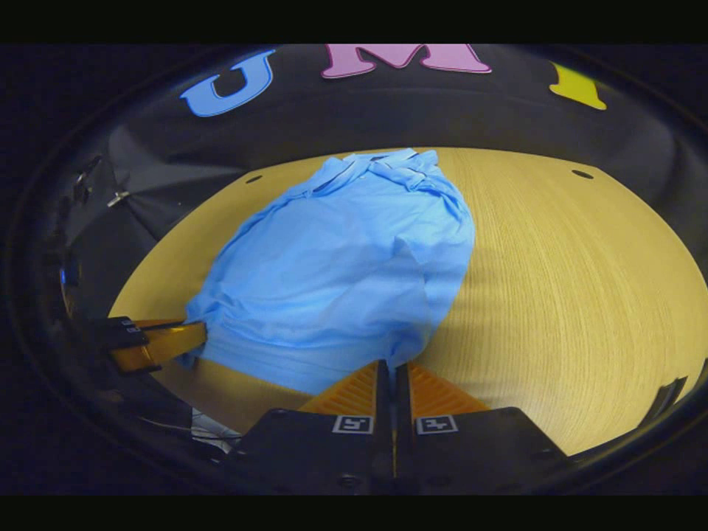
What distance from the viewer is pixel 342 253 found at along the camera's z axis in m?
0.249

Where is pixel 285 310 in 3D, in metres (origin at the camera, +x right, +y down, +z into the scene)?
(-0.069, 0.049, 0.209)

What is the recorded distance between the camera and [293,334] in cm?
18.6

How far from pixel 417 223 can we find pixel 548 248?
0.167m

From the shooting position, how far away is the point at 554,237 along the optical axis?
0.612ft

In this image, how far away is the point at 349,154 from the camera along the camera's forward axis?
59.6 centimetres

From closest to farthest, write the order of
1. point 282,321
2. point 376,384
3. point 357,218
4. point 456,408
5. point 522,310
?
1. point 456,408
2. point 376,384
3. point 522,310
4. point 282,321
5. point 357,218

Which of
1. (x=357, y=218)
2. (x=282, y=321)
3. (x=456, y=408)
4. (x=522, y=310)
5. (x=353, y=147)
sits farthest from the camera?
(x=353, y=147)

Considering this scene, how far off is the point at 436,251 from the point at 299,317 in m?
0.155

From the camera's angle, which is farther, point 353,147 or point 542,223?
point 353,147

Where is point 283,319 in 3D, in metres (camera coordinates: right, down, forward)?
(-0.070, 0.057, 0.202)

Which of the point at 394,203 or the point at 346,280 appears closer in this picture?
the point at 346,280

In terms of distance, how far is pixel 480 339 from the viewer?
0.143 meters

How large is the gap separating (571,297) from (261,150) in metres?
0.918

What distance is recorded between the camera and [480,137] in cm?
42.7

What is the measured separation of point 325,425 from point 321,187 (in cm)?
39.6

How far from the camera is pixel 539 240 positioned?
0.191 metres

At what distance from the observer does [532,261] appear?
6.88 inches

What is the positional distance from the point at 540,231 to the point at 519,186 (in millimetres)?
155

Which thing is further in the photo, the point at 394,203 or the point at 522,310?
the point at 394,203

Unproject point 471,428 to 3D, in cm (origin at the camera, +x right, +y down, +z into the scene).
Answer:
(3.9, 6.6, 4.9)

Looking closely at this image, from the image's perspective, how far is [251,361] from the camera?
180 mm

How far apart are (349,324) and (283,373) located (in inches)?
3.15
